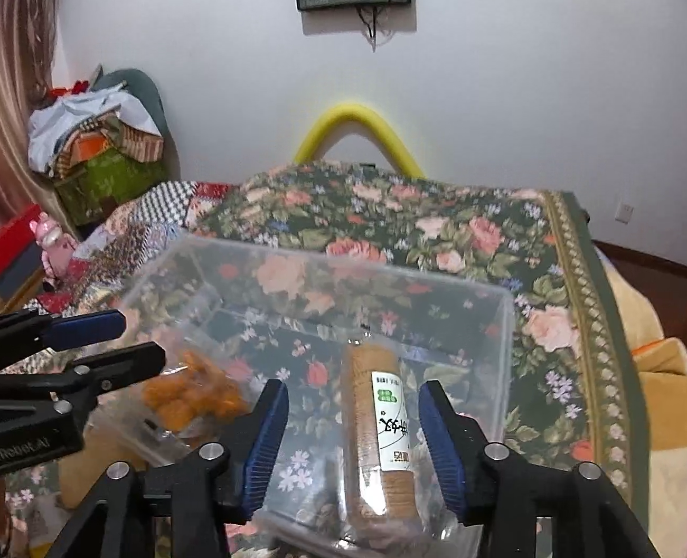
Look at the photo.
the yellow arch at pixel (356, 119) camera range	1.17 metres
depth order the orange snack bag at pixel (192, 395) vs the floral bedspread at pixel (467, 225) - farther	The floral bedspread
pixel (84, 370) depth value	0.10 metres
